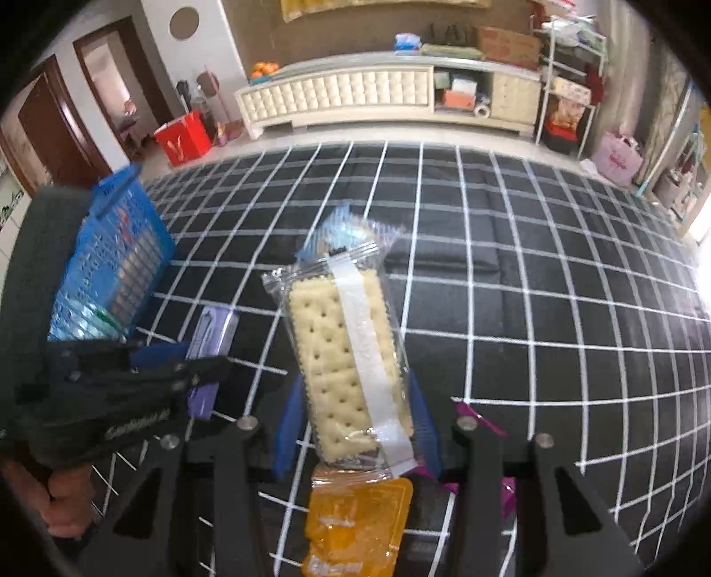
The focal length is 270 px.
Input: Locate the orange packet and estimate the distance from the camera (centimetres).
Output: [356, 524], 12.8 centimetres
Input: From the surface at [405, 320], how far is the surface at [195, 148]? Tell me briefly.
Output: Best guess: 194.7 centimetres.
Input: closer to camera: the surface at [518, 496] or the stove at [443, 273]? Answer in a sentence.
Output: I can't find the stove in this picture.
